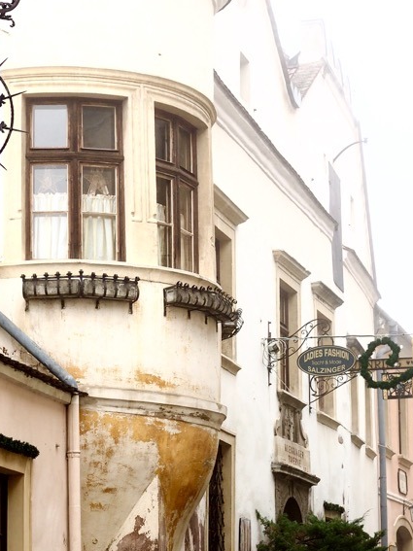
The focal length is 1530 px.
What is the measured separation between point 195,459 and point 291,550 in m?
5.71

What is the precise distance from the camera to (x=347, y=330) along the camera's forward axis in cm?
2688

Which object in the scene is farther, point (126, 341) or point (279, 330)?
point (279, 330)

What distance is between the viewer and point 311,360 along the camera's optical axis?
20.3m

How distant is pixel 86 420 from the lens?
44.0ft

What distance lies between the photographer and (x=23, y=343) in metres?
13.2

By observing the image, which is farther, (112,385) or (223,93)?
(223,93)

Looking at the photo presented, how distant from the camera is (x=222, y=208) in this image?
60.0 ft

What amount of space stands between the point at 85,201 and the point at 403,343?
19030mm

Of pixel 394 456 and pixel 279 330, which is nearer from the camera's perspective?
pixel 279 330

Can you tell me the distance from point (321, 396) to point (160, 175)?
915 centimetres

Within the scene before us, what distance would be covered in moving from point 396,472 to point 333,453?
22.6 ft

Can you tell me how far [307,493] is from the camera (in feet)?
74.0

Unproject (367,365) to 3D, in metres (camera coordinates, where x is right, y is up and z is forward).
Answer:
(2.00, -1.12, 18.97)

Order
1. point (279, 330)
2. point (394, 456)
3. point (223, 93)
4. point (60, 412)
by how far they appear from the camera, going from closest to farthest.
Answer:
point (60, 412) < point (223, 93) < point (279, 330) < point (394, 456)

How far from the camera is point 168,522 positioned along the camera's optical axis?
1383 cm

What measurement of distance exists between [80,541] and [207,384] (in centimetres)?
196

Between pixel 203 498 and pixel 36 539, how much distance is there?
4.01 meters

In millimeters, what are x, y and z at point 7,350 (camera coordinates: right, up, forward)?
(-1736, -652, 13289)

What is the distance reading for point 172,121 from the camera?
1457 centimetres

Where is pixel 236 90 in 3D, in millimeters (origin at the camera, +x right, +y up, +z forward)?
(391, 2401, 20030)

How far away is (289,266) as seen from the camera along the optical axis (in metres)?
21.8

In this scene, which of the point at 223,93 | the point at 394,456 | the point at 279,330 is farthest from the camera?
the point at 394,456
